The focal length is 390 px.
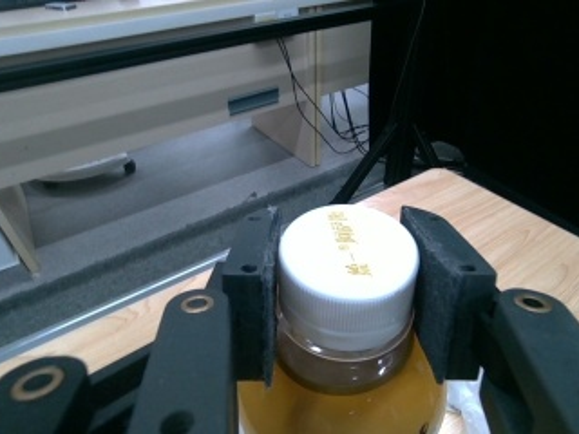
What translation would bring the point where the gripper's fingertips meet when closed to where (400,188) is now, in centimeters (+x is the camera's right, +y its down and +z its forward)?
(15.6, -4.9, 47.7)

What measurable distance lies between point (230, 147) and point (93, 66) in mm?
1147

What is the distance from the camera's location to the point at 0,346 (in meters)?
1.139

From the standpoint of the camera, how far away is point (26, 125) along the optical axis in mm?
1122

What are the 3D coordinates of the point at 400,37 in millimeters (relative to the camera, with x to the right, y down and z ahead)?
(375, -605, 1301)

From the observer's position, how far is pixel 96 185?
1.751 m

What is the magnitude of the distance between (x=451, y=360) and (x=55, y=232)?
5.584ft

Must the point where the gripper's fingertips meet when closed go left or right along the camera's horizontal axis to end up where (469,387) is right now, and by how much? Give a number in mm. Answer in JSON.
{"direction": "right", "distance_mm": 130}

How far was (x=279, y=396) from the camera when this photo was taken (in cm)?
8.4

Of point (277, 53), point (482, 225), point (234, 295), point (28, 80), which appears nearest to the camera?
point (234, 295)

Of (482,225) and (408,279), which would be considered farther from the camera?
(482,225)

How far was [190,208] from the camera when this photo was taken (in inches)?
62.32

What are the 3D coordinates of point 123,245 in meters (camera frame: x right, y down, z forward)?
(-0.599, 0.102, 1.430)

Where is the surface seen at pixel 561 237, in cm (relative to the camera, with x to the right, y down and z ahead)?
(34.7, 2.7, 48.9)

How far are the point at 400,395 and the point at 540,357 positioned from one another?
3.3 centimetres

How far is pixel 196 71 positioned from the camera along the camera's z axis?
129.8cm

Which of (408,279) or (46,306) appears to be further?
(46,306)

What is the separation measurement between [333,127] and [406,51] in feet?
1.776

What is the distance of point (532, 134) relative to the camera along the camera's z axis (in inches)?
49.14

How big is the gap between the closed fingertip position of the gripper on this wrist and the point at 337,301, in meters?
0.041

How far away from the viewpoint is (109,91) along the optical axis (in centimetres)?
119.2

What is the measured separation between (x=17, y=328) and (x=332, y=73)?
1.413m

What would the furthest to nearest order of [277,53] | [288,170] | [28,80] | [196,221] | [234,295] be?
[288,170] > [196,221] > [277,53] > [28,80] > [234,295]

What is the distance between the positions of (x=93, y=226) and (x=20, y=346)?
0.511 metres

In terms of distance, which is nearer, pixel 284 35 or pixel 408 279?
pixel 408 279

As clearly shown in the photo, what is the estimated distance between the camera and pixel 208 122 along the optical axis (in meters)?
1.428

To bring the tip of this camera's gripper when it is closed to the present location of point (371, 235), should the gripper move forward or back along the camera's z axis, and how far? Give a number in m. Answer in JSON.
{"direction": "back", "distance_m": 0.025}
